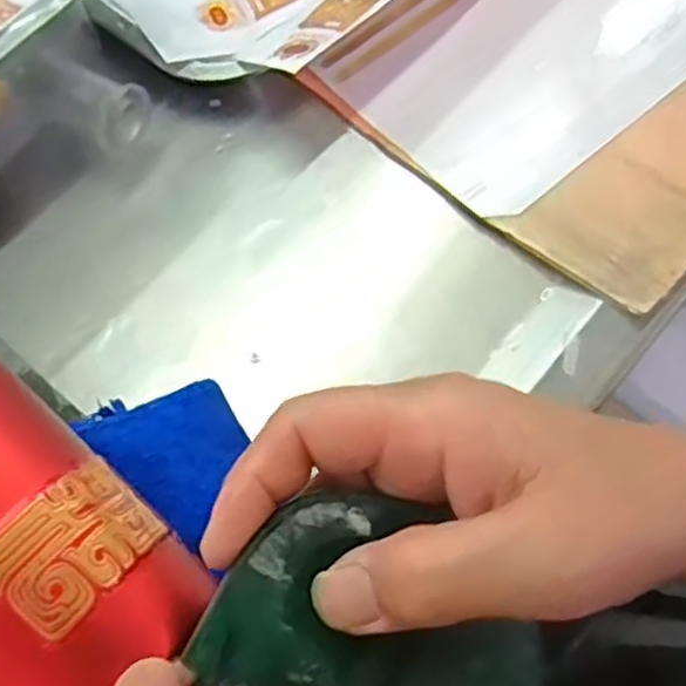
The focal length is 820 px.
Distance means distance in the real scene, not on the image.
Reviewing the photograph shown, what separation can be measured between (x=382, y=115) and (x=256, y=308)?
0.358ft

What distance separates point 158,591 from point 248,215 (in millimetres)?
192

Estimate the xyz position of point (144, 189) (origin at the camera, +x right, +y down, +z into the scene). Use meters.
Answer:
(-0.092, -0.071, 0.376)

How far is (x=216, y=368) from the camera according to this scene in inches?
13.07

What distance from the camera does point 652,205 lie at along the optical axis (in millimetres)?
349

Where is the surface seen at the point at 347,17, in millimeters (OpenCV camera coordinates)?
(2, -141, 359)

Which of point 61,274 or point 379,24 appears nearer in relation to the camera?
point 61,274

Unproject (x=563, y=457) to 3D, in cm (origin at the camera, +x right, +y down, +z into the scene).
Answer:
(5.2, 2.7, 19.4)

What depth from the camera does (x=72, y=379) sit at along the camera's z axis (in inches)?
12.99

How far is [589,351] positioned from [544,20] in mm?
171

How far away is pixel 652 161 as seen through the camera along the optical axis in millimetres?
359

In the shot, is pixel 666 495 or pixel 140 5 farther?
pixel 140 5

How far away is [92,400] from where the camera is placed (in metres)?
0.324

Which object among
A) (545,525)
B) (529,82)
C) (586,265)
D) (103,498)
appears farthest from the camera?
(529,82)

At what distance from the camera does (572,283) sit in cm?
34.0

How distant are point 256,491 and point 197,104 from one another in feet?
0.801

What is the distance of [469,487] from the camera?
197mm

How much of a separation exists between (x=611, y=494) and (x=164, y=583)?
119mm

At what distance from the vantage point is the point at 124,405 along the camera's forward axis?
0.320 metres

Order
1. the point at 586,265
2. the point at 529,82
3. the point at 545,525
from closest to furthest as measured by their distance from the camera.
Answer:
the point at 545,525 < the point at 586,265 < the point at 529,82

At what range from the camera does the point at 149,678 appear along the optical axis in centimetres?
18.2

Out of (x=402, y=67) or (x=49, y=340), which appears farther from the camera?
(x=402, y=67)

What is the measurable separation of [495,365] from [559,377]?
2.5 centimetres
